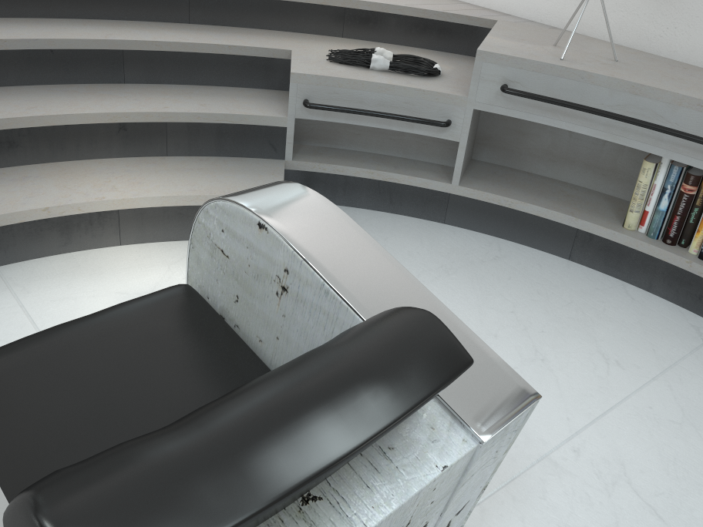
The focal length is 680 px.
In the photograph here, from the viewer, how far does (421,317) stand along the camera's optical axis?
867 mm

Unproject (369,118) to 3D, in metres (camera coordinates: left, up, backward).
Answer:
(-0.07, 0.55, -2.57)

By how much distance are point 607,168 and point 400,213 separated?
838 mm

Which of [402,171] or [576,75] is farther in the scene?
[402,171]

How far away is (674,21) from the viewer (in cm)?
257

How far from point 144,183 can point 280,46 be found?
89 cm

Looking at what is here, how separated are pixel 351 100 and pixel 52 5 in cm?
132

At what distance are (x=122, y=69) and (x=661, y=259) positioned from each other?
7.03 ft

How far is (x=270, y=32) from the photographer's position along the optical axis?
3.02 meters

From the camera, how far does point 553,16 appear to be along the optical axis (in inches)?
117

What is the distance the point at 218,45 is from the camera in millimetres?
2741

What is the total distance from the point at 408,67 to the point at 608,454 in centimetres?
160

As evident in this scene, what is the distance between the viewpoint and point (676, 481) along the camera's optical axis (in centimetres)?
164

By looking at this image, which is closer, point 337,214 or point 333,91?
point 337,214

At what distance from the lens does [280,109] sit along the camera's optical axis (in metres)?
2.65

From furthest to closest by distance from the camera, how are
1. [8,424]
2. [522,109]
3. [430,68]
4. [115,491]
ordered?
[430,68], [522,109], [8,424], [115,491]

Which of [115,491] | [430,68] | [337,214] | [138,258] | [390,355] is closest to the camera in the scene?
[115,491]

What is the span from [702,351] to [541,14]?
1670 millimetres

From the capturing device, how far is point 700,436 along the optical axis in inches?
70.2

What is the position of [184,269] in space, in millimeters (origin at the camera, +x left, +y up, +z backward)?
(539, -18, -2225)

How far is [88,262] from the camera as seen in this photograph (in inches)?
86.6

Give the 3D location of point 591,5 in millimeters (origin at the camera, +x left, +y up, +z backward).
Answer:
(-1011, 1089, -2814)

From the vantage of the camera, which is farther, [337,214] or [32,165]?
[32,165]
